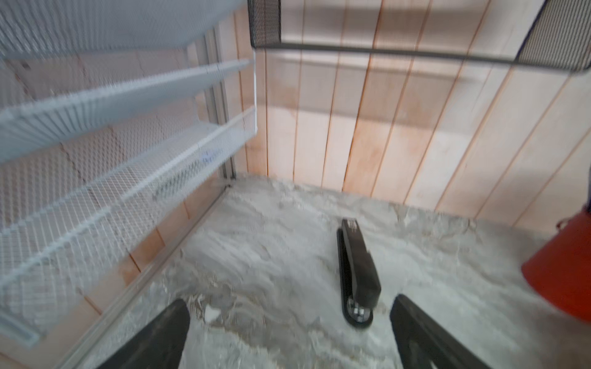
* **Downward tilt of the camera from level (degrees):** 35 deg
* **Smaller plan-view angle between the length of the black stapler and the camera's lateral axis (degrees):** 89 deg
